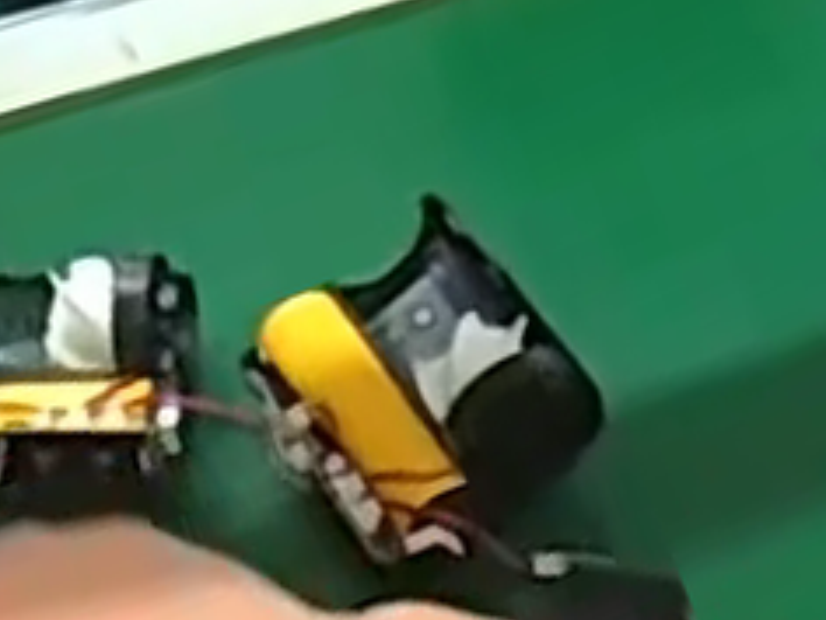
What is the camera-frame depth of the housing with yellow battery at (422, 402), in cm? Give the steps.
Edge pixels: (299, 292), (500, 527)
Actual size across the view ≈ 7.5 cm
Size in pixels = √((500 − 299)² + (527 − 292)²) = 309 px
Focal length ≈ 2140 px
Depth = focal length × actual size ÷ size in pixels = 2140 × 7.5 ÷ 309 = 51.9 cm
